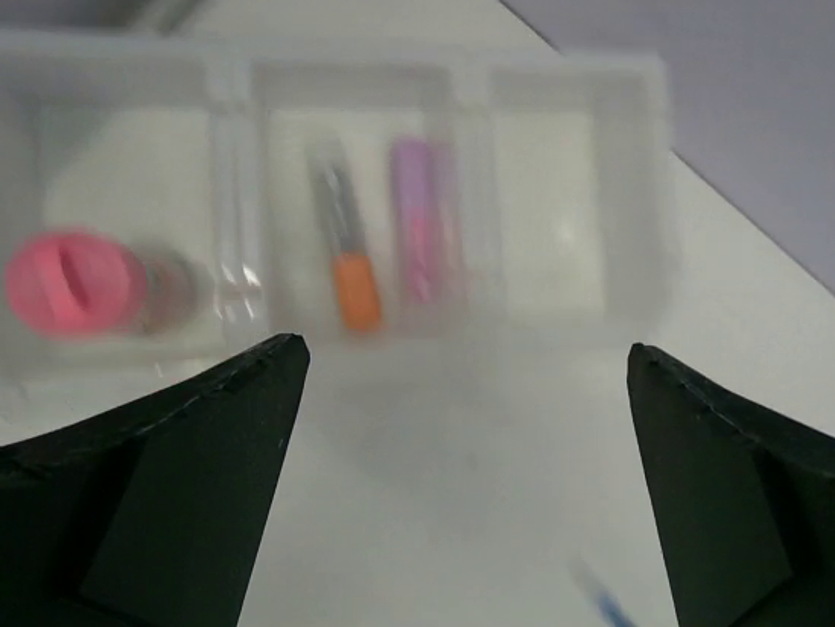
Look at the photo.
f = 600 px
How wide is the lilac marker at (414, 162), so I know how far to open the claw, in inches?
About 1.0 inches
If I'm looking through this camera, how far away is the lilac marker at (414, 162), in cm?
About 36.9 centimeters
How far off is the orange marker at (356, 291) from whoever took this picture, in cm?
About 35.9 centimeters
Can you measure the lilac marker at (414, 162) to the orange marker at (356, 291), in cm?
About 8.7 centimeters
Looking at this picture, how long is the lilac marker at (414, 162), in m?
About 0.102 meters
